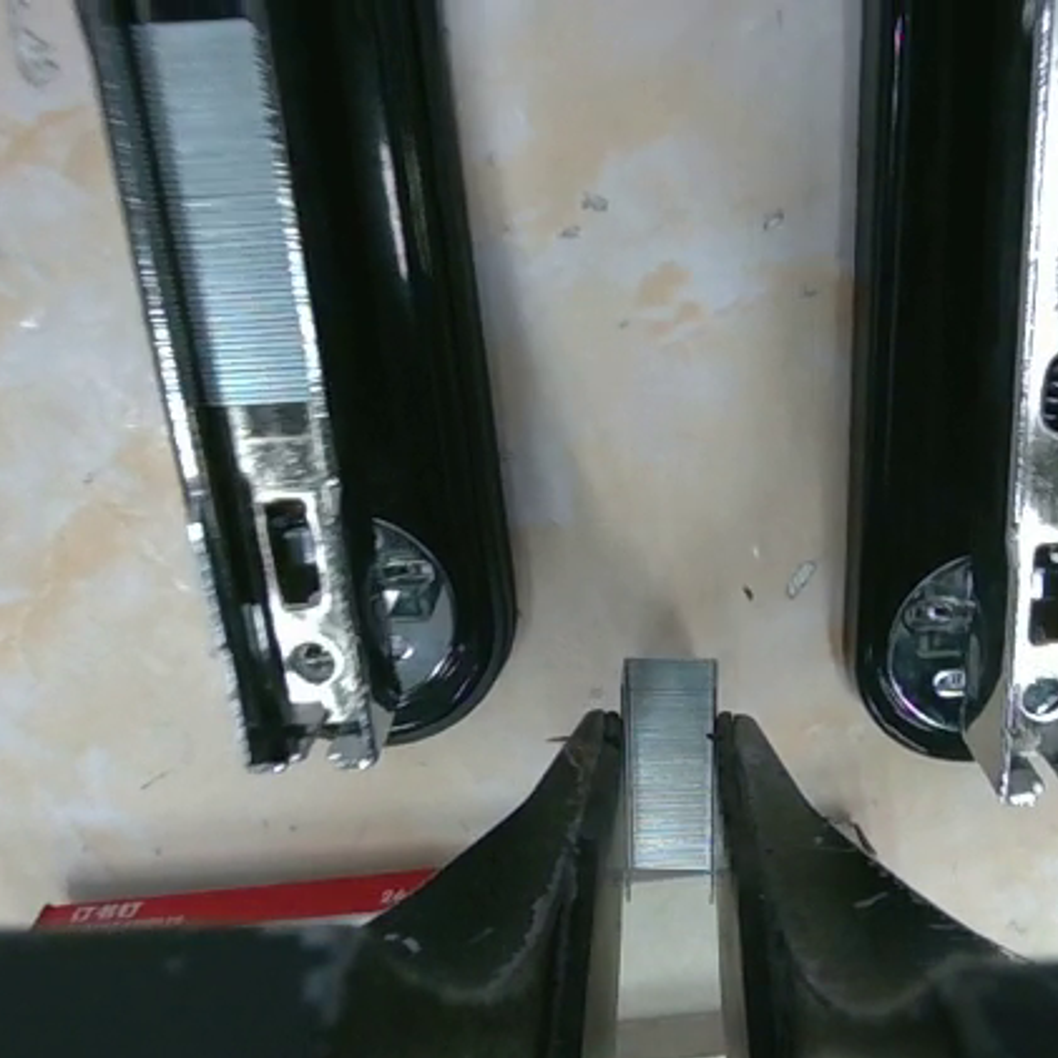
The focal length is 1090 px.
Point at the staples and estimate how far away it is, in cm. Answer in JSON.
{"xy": [674, 767], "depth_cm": 14.3}
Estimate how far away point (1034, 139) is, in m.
0.107
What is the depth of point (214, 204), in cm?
10.5
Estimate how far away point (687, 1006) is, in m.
0.188
